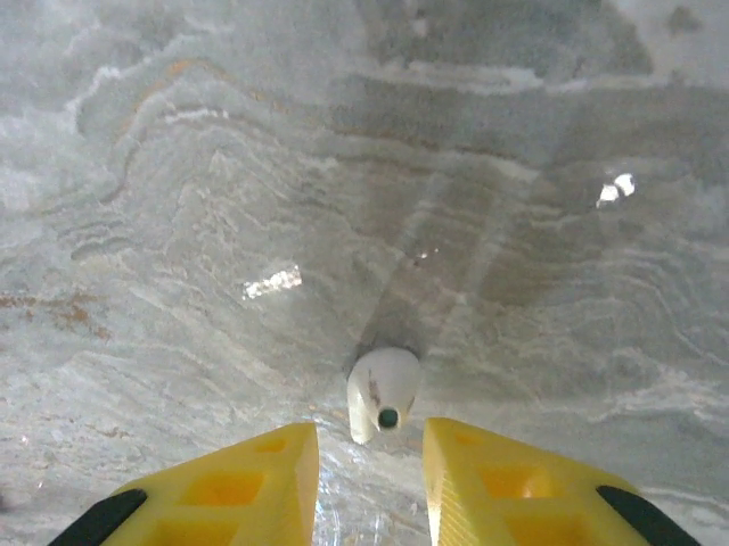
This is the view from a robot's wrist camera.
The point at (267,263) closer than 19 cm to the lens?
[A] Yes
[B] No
A

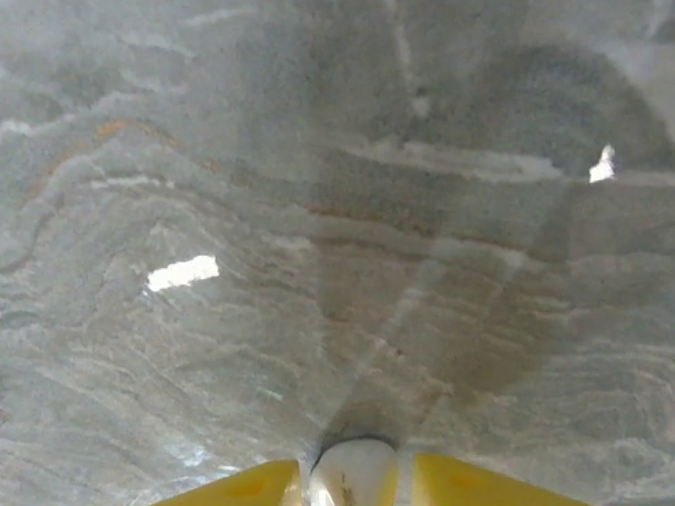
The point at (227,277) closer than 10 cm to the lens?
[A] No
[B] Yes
B

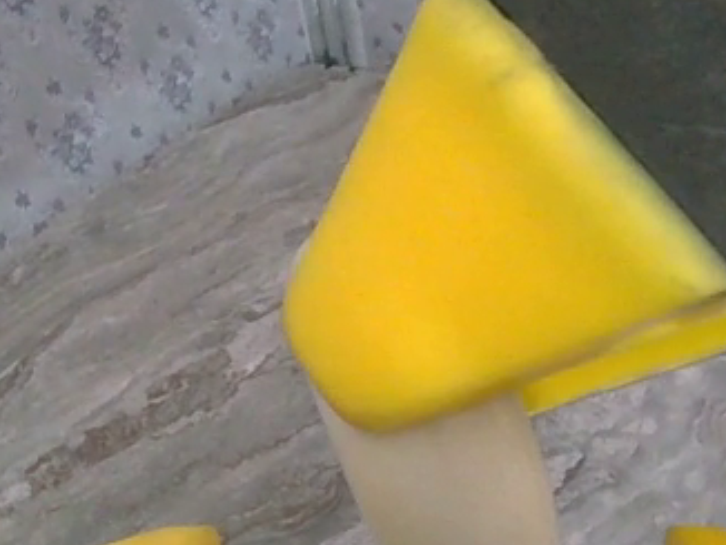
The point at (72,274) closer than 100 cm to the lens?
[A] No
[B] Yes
B

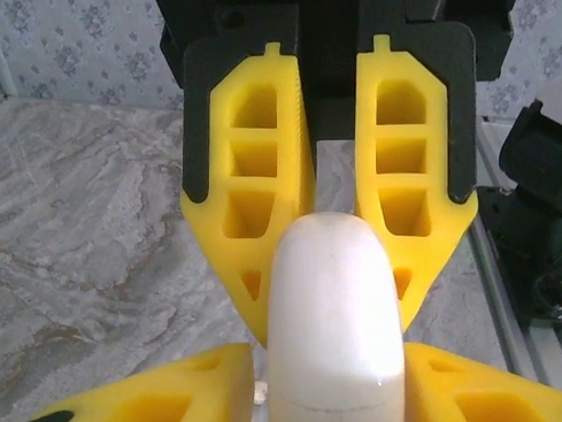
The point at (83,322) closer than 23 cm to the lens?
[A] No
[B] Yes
A

